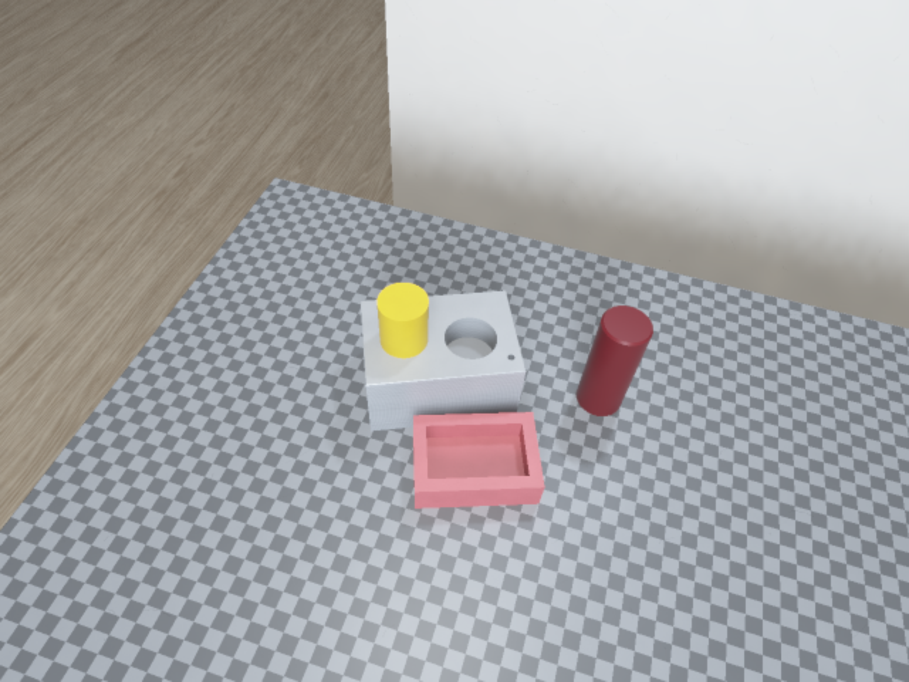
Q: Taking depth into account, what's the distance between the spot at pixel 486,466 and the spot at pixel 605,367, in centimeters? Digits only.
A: 10.3
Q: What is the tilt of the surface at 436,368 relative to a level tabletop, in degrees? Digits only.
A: 0
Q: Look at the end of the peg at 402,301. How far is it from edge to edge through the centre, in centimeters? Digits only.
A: 3.3
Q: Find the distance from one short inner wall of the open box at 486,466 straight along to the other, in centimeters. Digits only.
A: 6.5
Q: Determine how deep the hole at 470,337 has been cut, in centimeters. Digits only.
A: 2.2
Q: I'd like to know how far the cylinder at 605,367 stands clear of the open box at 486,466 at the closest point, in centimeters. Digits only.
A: 4.5
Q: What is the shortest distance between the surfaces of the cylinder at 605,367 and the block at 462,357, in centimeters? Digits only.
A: 4.8
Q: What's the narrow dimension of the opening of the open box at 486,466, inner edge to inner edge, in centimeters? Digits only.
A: 3.9
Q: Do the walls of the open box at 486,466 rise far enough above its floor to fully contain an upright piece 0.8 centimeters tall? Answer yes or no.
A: Yes.
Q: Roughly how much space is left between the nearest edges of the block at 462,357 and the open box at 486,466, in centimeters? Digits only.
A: 0.6
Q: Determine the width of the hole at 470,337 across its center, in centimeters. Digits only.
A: 3.6
